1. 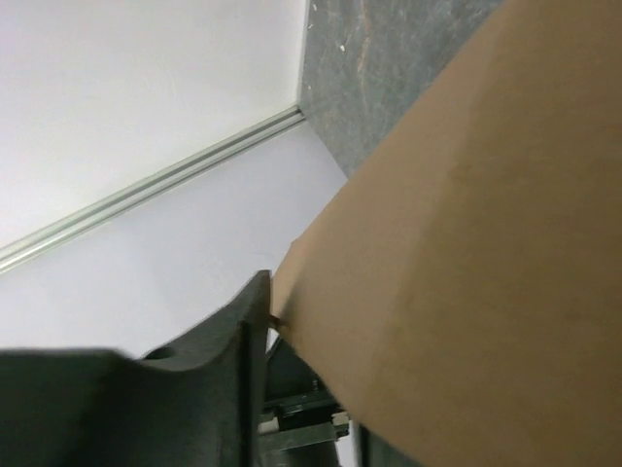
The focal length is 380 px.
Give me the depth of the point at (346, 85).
0.518 metres
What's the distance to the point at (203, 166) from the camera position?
0.734 metres
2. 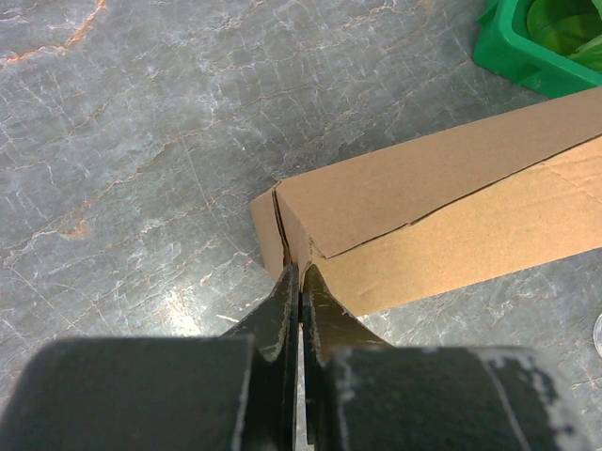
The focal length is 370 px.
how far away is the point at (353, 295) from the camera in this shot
0.153 metres
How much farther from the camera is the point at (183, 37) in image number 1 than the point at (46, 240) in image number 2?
0.178 metres
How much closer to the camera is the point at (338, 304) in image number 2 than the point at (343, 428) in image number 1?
0.123 metres
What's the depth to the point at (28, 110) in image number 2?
0.298 metres
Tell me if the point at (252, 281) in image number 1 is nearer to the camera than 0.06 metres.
no
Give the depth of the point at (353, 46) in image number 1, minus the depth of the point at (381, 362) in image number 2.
0.424 metres
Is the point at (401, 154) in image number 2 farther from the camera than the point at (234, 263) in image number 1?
no
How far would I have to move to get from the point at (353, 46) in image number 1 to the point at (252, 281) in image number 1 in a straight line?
0.411 metres
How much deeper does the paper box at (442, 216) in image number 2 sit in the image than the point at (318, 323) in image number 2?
0.070 metres
